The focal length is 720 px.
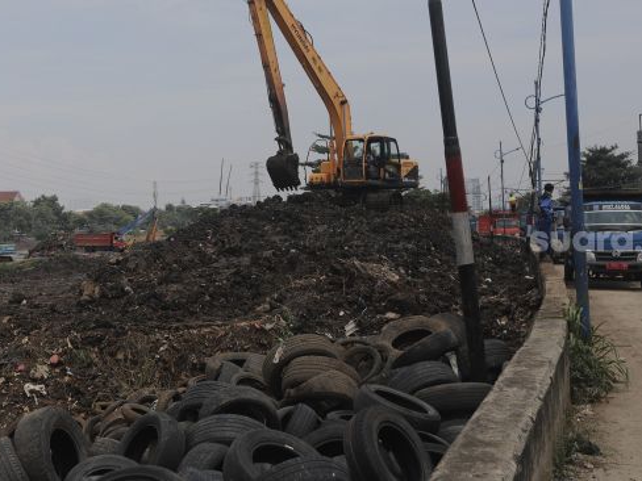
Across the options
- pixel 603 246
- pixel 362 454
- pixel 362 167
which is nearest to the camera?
pixel 362 454

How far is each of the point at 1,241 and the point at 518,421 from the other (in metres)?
78.6

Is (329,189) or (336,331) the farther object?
(329,189)

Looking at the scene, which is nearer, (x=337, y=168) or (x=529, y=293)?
(x=529, y=293)

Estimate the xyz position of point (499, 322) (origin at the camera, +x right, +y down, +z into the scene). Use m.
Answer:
(2.40, 1.11, 9.79)

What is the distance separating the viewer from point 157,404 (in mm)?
7258

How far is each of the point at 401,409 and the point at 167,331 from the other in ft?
22.7

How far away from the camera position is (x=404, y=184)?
24.3m

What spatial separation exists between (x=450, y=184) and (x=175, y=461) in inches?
113

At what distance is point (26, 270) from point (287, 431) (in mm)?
29218

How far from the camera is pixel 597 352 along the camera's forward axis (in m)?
8.55

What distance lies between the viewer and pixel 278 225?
62.5ft

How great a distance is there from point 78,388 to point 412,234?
10213 mm

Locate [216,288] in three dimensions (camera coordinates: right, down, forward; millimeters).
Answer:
(-1962, 901, 13548)

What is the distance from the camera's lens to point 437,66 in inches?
221

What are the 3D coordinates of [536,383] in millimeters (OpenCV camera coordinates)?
(1506, 1000, 5085)

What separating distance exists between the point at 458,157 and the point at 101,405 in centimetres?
571

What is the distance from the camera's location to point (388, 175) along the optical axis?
2392 cm

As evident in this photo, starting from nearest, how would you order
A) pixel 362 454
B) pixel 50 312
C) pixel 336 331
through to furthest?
pixel 362 454, pixel 336 331, pixel 50 312

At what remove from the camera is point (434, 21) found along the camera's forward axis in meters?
5.57

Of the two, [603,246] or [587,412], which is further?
[603,246]

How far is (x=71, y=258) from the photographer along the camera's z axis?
114 ft

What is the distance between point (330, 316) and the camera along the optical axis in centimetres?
1143
